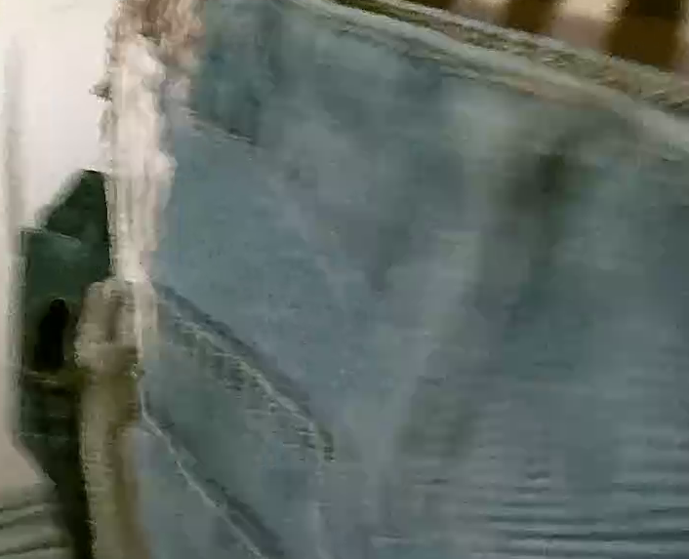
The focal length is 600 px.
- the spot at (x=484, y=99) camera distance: 12 centimetres
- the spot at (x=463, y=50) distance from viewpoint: 12 centimetres
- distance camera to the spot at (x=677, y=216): 8 centimetres
